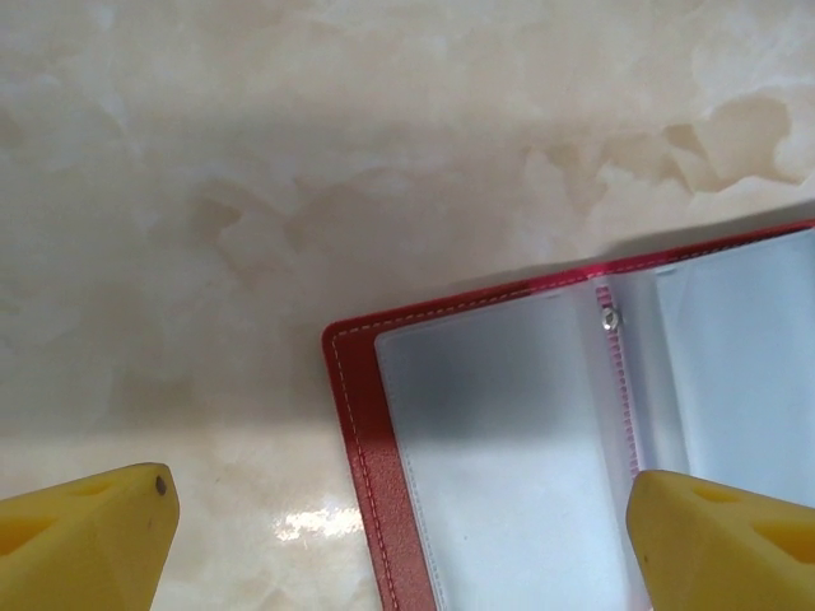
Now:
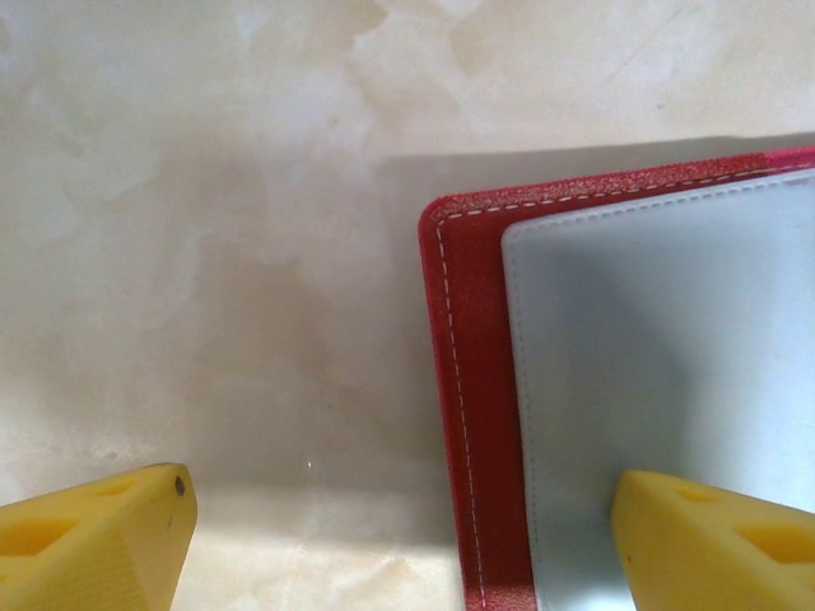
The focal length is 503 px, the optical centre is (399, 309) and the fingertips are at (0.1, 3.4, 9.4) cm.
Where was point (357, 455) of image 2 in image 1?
[240, 515]
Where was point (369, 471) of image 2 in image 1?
[251, 526]
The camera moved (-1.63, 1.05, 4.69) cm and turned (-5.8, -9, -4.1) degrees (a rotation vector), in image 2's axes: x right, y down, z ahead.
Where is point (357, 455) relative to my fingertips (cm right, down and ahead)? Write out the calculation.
In image 1: (240, 515)
Lens distortion: small
With the camera's turn undone = (240, 515) rotated by (5.8, 9, 4.1) degrees = (316, 443)
Shift in x = 316 - 357 = -41 px
Pixels from centre = 316 - 399 = -83 px
Depth = (focal length * move right - pixels from centre * move ahead) / shift = (503 * (-1.63) - (-83) * 4.69) / (-41) = (-819.89 - (-389.27)) / (-41) = -430.62 / (-41) = 10.5 cm
Right of the camera = (x - centre x) * depth / focal length = (357 - 399) * 10.5 / 503 = -0.9 cm
Down from the camera = (y - centre y) * depth / focal length = (455 - 309) * 10.5 / 503 = 3.0 cm
From the fingertips = (right, down, depth) - fingertips = (-0.9, 3.0, 10.5) - (0.1, 3.4, 9.4) = (-1.0, -0.4, 1.1) cm
If I closed now, would that point be between the fingertips? maybe
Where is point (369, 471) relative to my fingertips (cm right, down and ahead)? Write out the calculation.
In image 1: (251, 526)
Lens distortion: small
With the camera's turn undone = (251, 526) rotated by (5.8, 9, 4.1) degrees = (325, 454)
Shift in x = 325 - 369 = -44 px
Pixels from centre = 325 - 399 = -74 px
Depth = (focal length * move right - pixels from centre * move ahead) / shift = (503 * (-1.63) - (-74) * 4.69) / (-44) = (-819.89 - (-347.06)) / (-44) = -472.83 / (-44) = 10.7 cm
Right of the camera = (x - centre x) * depth / focal length = (369 - 399) * 10.7 / 503 = -0.6 cm
Down from the camera = (y - centre y) * depth / focal length = (471 - 309) * 10.7 / 503 = 3.4 cm
From the fingertips = (right, down, depth) - fingertips = (-0.6, 3.4, 10.7) - (0.1, 3.4, 9.4) = (-0.7, 0.0, 1.3) cm
If I closed now, would that point be between the fingertips? maybe
